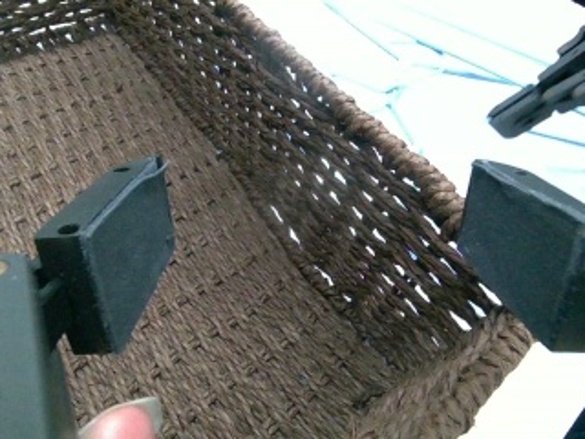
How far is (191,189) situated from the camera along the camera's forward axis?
0.857 feet

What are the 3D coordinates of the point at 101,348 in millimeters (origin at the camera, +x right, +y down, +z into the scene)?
(-37, 25, 77)

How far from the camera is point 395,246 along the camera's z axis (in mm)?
163

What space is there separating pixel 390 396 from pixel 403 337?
0.090ft

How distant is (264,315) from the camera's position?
8.64 inches

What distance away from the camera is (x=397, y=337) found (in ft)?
0.634

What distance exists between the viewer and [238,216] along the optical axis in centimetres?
25.4

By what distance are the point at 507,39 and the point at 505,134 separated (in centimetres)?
19.8

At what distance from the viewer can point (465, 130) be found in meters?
0.341

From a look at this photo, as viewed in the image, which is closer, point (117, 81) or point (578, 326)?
point (578, 326)

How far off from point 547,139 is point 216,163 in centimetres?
29.2

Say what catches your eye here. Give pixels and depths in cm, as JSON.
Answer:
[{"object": "brown wicker basket", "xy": [382, 149], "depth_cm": 14.4}]

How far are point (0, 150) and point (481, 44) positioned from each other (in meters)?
0.453

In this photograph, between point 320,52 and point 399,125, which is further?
point 320,52

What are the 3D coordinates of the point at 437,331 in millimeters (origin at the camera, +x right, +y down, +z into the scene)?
(61, 47, 165)

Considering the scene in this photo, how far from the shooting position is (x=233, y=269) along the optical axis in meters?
0.233

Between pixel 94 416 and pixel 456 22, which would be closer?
pixel 94 416

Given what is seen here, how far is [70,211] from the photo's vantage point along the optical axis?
77mm
